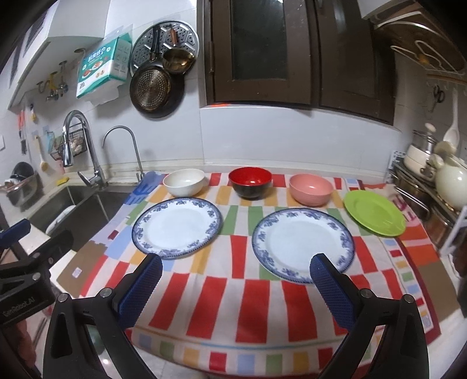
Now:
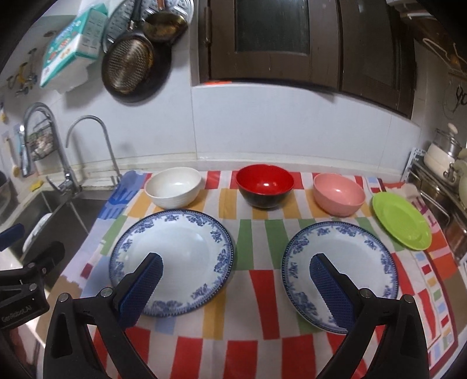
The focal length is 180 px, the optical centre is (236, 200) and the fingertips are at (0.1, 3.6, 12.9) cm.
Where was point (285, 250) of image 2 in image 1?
[257, 224]
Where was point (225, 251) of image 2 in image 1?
[215, 222]
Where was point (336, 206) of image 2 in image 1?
[306, 197]
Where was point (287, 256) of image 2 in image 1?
[258, 227]
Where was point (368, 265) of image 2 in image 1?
[328, 240]
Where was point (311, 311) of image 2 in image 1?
[269, 262]
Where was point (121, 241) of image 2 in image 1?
[142, 216]
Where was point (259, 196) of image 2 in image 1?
[245, 188]
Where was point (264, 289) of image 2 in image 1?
[238, 247]
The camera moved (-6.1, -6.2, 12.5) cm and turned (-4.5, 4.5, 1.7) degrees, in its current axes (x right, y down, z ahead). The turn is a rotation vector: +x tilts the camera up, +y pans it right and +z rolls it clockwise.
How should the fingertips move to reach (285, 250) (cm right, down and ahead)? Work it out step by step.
In image 1: (257, 224)
Lens distortion: small
With the camera's turn undone = (257, 224) rotated by (4.5, -4.5, -1.7) degrees = (243, 209)
Shift in x = 243 - 285 = -42 px
Pixels from centre = 243 - 236 = 7 px
Depth = (focal length · move right - pixels from centre · move ahead) / shift = (180 · (-6.1) - 7 · 12.5) / (-42) = (-1098 - 87.5) / (-42) = -1185.5 / (-42) = 28.2 cm
Right of the camera ≈ 8.1 cm
Down from the camera ≈ 8.2 cm
From the fingertips = (right, down, depth) - fingertips = (8.1, 8.2, 28.2) - (0.1, 3.6, 12.9) = (8.0, 4.6, 15.3) cm
Is that point where the fingertips would close? no
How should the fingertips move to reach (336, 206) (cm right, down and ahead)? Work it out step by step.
In image 1: (306, 197)
Lens distortion: too large to triangulate
Depth by eye ≈ 31.4 cm
Right of the camera ≈ 19.7 cm
Down from the camera ≈ 1.2 cm
From the fingertips = (right, down, depth) - fingertips = (19.7, 1.2, 31.4) - (0.1, 3.6, 12.9) = (19.6, -2.4, 18.5) cm
Is that point where the fingertips would close? no
